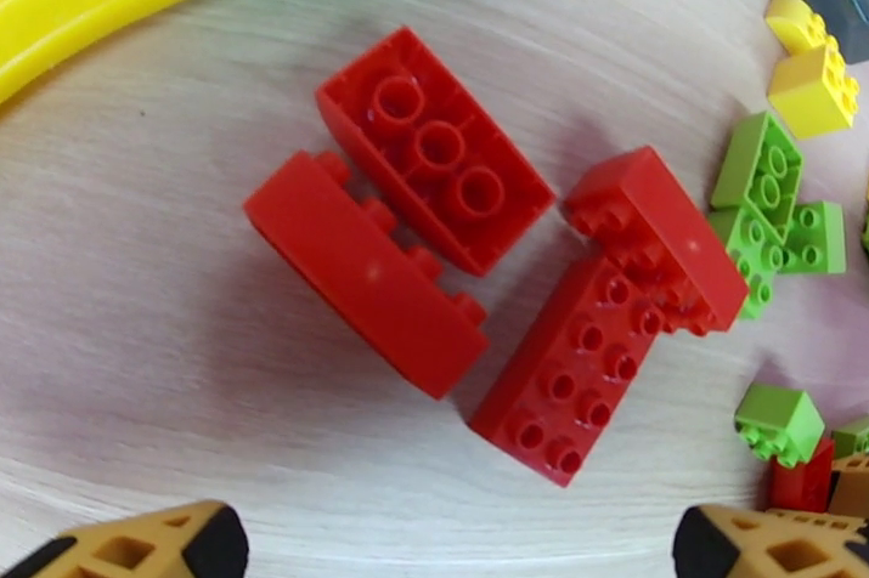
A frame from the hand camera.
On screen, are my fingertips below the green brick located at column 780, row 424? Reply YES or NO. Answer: YES
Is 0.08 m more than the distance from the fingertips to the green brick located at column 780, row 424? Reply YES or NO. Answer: NO
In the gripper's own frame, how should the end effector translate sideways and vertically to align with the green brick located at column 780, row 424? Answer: right: 0.128 m; down: 0.041 m
